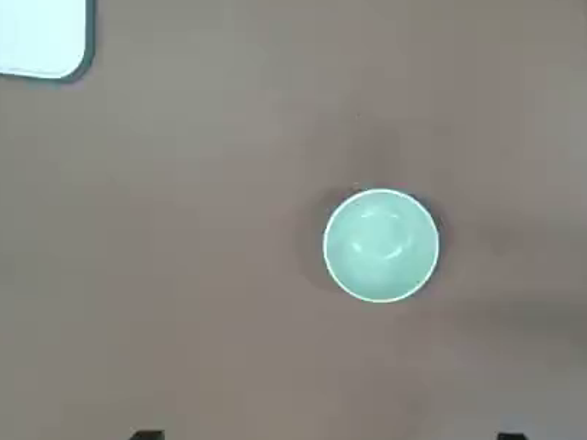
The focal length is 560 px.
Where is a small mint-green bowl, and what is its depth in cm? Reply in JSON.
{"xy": [380, 242], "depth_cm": 62.7}
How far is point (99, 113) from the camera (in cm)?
61.1
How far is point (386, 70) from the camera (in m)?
0.603
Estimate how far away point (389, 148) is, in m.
0.619
